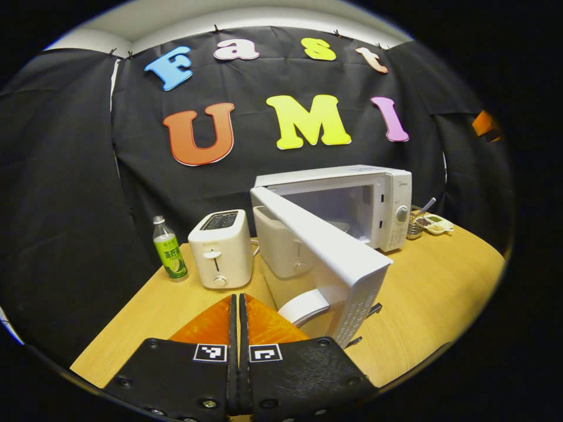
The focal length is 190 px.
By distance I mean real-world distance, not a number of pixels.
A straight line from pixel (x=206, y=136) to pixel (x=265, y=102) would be 30.5 cm long.
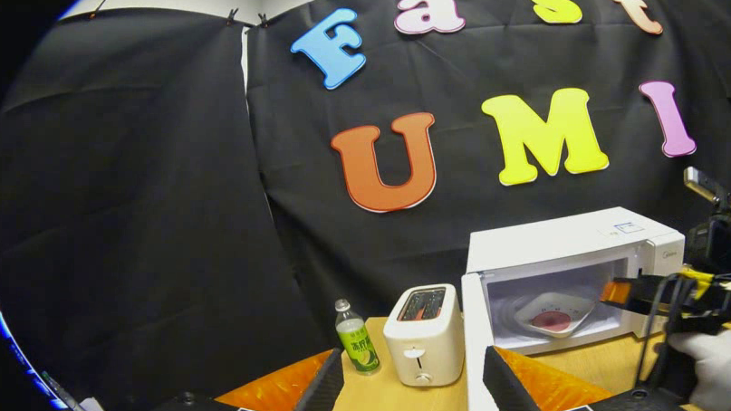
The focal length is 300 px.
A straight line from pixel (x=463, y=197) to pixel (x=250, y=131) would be 68.1 cm long.
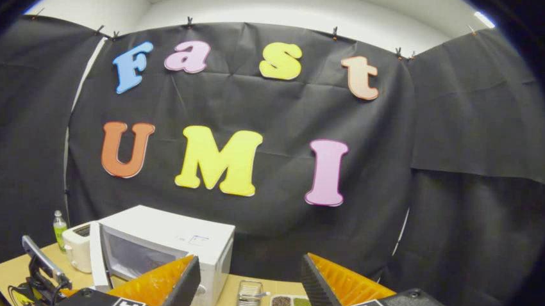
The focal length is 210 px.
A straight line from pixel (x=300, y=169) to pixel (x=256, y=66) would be 58.3 cm long.
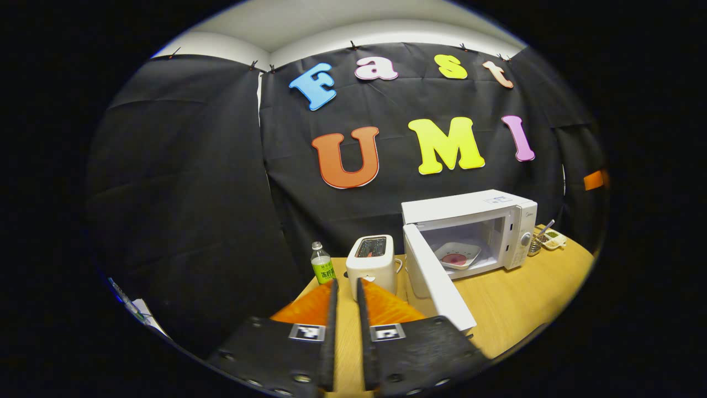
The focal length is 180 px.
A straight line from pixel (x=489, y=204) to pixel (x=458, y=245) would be 20.8 cm long.
